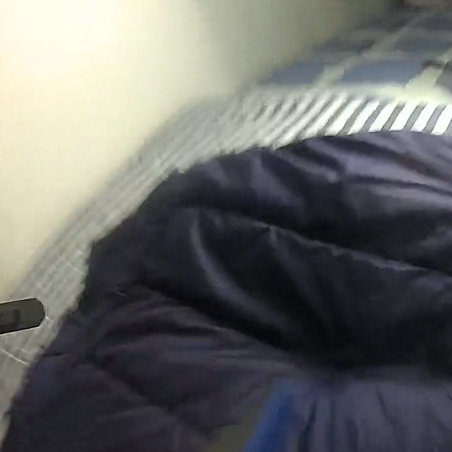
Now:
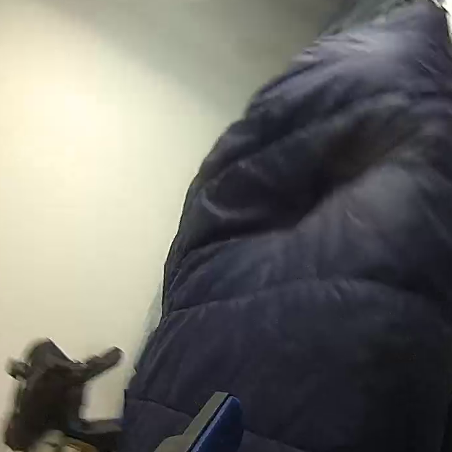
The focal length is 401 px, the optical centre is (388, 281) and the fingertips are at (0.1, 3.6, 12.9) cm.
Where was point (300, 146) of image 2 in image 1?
[373, 283]
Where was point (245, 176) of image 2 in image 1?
[274, 260]
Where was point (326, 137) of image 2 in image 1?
[415, 299]
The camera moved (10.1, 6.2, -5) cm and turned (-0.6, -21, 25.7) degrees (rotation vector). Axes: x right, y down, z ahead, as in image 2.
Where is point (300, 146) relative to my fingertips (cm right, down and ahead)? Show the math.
In image 1: (373, 283)
Lens distortion: large, but it has little effect on this depth
With the camera's turn undone = (373, 283) rotated by (0.6, 21, -25.7) degrees = (521, 252)
Disparity in x = 521 − 300 = 221 px
Pixels from centre = 521 − 388 = 133 px
Depth = (focal length × move right − pixels from centre × move ahead) ÷ disparity = (401 × 10.1 − 133 × (-5)) ÷ 221 = (4050.1 − (-665)) ÷ 221 = 4715.1 ÷ 221 = 21.3 cm
Right of the camera ≈ -5.0 cm
Down from the camera ≈ -7.6 cm
From the fingertips = (right, down, depth) − fingertips = (-5.0, -7.6, 21.3) − (0.1, 3.6, 12.9) = (-5.1, -11.2, 8.4) cm
Is that point where the fingertips would close? no
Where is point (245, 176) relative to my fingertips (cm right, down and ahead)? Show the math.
In image 1: (274, 260)
Lens distortion: large, but it has little effect on this depth
With the camera's turn undone = (274, 260) rotated by (0.6, 21, -25.7) degrees = (420, 274)
Disparity in x = 420 − 245 = 175 px
Pixels from centre = 420 − 388 = 32 px
Depth = (focal length × move right − pixels from centre × move ahead) ÷ disparity = (401 × 10.1 − 32 × (-5)) ÷ 175 = (4050.1 − (-160)) ÷ 175 = 4210.1 ÷ 175 = 24.1 cm
Right of the camera ≈ -9.3 cm
Down from the camera ≈ -6.8 cm
From the fingertips = (right, down, depth) − fingertips = (-9.3, -6.8, 24.1) − (0.1, 3.6, 12.9) = (-9.4, -10.4, 11.2) cm
Is that point where the fingertips would close? no
